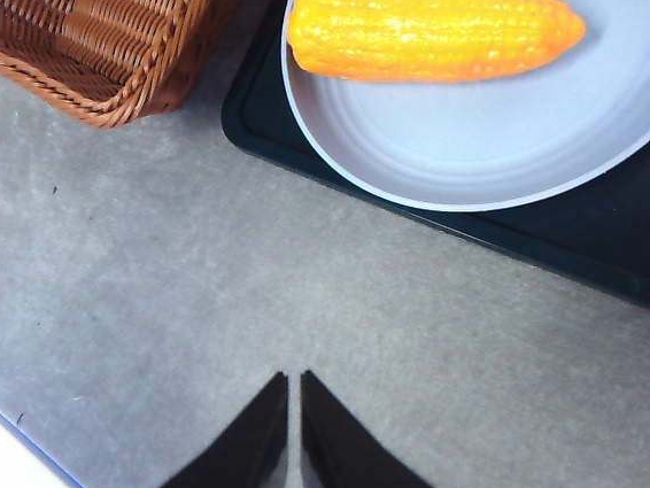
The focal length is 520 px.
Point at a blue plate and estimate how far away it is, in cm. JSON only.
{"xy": [466, 149], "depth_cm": 25.9}
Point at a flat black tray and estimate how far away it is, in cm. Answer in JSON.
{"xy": [593, 234], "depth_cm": 23.1}
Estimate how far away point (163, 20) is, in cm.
34.7
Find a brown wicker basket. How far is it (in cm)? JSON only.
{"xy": [89, 47], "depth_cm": 36.9}
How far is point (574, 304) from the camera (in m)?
0.232
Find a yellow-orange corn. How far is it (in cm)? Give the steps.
Position in the image: (434, 36)
Edges: (287, 35), (583, 35)
Size in the image = 583 - 287 = 296 px
Real size ≈ 13.5 cm
Depth = focal length × real size / size in the image = 520 × 13.5 / 296 = 23.7 cm
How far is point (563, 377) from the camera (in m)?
0.229
